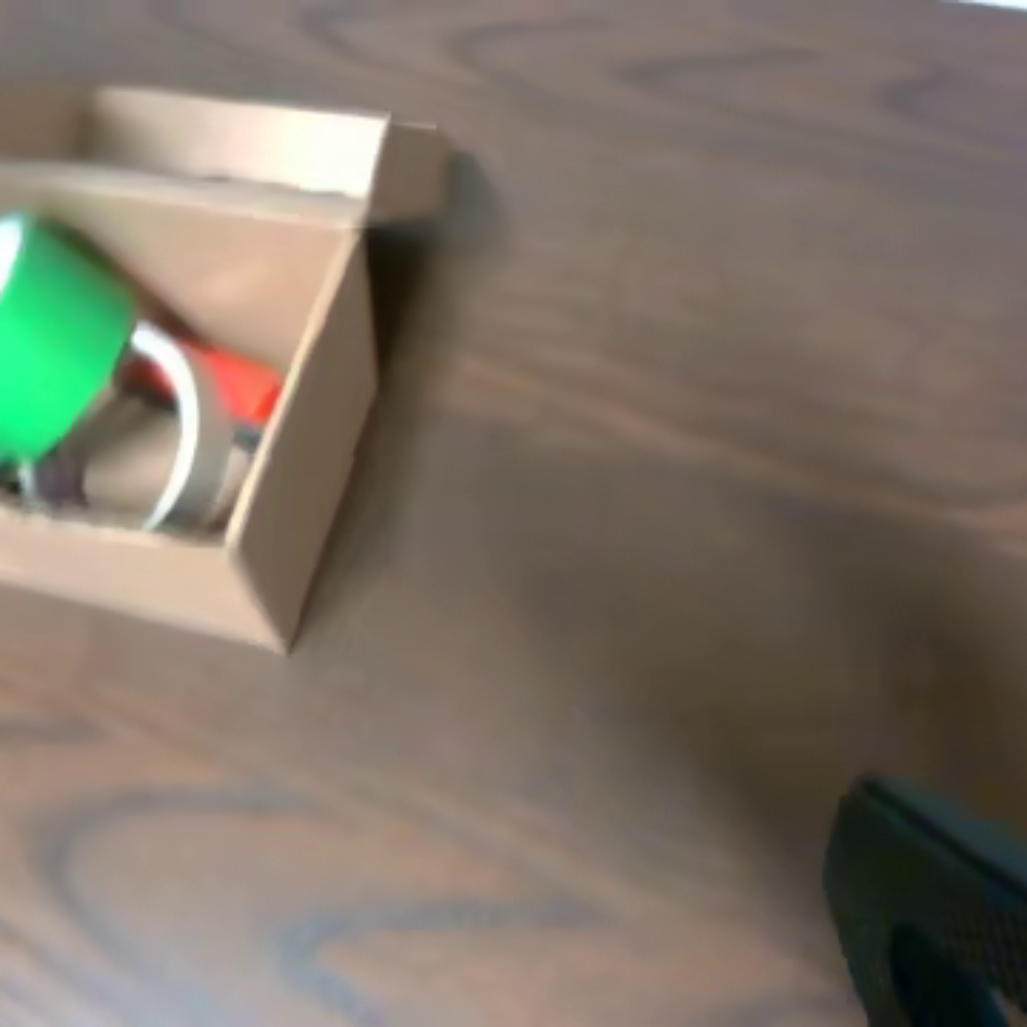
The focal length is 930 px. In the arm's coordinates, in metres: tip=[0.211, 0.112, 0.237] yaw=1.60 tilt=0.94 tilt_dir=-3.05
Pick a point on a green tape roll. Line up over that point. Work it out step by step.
Green tape roll: at (27, 318)
Spot straight below the gripper: (447, 974)
Offset right in the image ≈ -0.144 m
Offset up in the image ≈ 0.207 m
Image right, in the arm's axes = (cos(yaw), sin(yaw)) = (cos(1.60), sin(1.60)) = (-0.029, 1.000)
Image up, in the arm's axes = (-sin(yaw), cos(yaw)) = (-1.000, -0.029)
Move = offset right * image right + offset up * image up = -0.144 * (-0.029, 1.000) + 0.207 * (-1.000, -0.029) = (-0.203, -0.150) m
Goal = tip + move = (0.211, 0.112) + (-0.203, -0.150) = (0.008, -0.038) m
Length of the move = sqrt((-0.203)^2 + (-0.150)^2) = 0.252 m
Lined up before moving (within 0.02 m)? 0.252 >= 0.02, so no
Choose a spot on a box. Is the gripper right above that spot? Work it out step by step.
Box: at (223, 189)
Spot straight below the gripper: (447, 974)
Offset right in the image ≈ -0.074 m
Offset up in the image ≈ 0.257 m
Image right, in the arm's axes = (cos(yaw), sin(yaw)) = (cos(1.60), sin(1.60)) = (-0.029, 1.000)
Image up, in the arm's axes = (-sin(yaw), cos(yaw)) = (-1.000, -0.029)
Move = offset right * image right + offset up * image up = -0.074 * (-0.029, 1.000) + 0.257 * (-1.000, -0.029) = (-0.255, -0.081) m
Goal = tip + move = (0.211, 0.112) + (-0.255, -0.081) = (-0.044, 0.031) m
Length of the move = sqrt((-0.255)^2 + (-0.081)^2) = 0.268 m
Lined up (within 0.02 m)? 0.268 >= 0.02, so no
